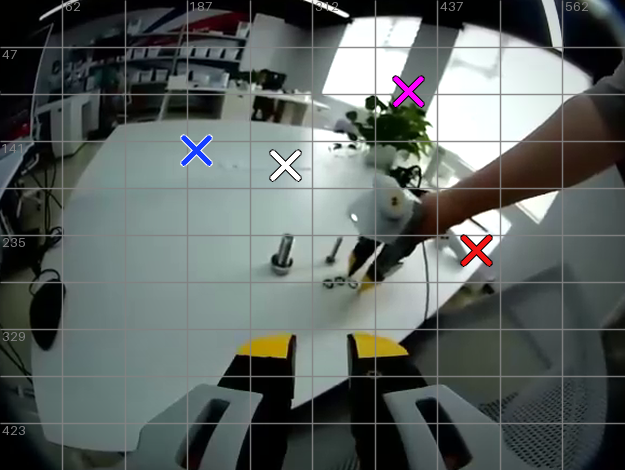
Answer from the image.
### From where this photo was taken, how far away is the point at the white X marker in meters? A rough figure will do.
0.72

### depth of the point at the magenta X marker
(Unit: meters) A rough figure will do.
2.51

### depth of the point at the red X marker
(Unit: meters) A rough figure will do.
0.68

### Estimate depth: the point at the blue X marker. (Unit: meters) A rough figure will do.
0.64

